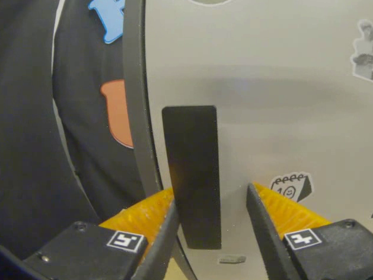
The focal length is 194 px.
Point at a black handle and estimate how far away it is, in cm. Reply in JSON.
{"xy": [194, 174], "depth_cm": 11.2}
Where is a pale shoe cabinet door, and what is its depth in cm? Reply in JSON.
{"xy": [298, 92], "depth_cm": 13.7}
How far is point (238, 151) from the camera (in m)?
0.144
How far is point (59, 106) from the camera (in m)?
0.666
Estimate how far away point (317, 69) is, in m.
0.134
